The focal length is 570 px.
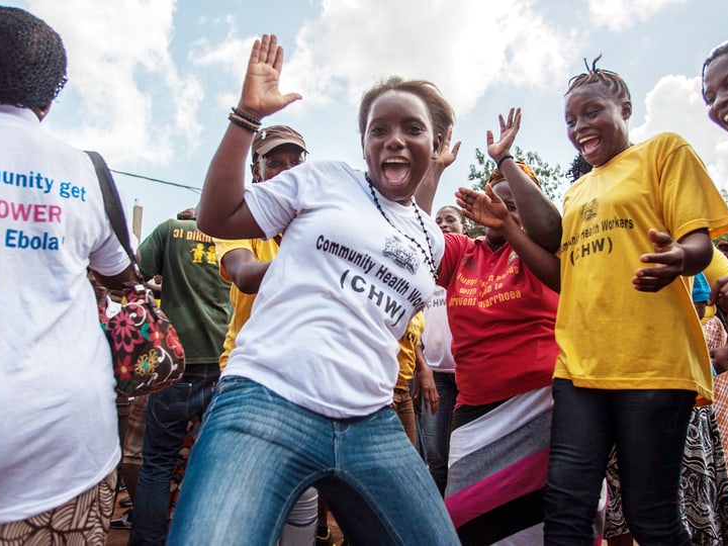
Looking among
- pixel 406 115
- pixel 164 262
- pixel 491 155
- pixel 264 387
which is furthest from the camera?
pixel 164 262

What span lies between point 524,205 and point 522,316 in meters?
0.54

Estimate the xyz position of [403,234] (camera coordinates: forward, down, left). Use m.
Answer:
(1.94, -0.13, -0.14)

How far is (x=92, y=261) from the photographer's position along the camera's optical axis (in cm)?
184

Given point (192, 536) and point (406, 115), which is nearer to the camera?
point (192, 536)

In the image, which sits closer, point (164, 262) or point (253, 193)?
point (253, 193)

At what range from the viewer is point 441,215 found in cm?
593

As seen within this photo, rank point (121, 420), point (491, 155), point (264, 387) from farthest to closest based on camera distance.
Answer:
point (121, 420), point (491, 155), point (264, 387)

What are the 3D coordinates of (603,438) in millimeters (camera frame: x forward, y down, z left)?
(2237, 661, -957)

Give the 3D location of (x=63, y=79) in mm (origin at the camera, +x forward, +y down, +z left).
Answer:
(1779, -585, 905)

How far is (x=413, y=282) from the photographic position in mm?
1888

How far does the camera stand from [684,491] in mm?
3190

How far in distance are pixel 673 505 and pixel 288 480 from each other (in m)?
1.54

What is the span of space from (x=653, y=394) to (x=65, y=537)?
1966mm

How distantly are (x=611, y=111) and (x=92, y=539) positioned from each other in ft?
8.44

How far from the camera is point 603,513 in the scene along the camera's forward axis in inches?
99.6

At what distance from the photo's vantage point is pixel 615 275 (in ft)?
7.46

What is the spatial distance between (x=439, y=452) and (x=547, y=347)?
5.45ft

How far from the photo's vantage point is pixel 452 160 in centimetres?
278

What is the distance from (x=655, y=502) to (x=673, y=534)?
0.42ft

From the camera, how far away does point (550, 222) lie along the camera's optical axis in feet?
8.87

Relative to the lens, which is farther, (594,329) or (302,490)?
(594,329)

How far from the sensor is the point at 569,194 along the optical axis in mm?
2768
